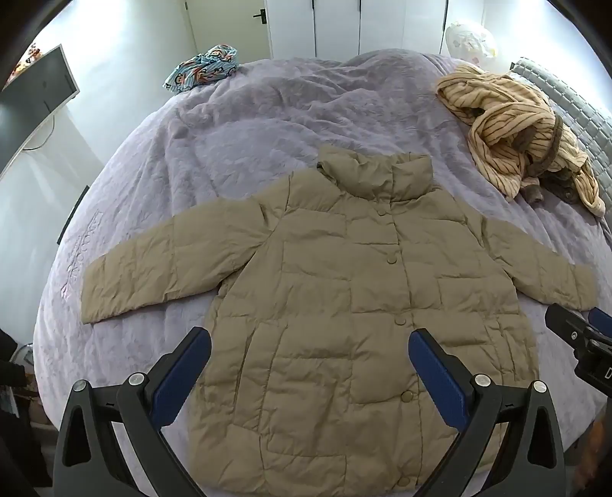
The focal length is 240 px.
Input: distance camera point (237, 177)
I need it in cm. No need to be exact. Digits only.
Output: 45
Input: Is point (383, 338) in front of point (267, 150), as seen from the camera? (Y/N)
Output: Y
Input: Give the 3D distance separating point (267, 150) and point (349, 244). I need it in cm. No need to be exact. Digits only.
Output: 31
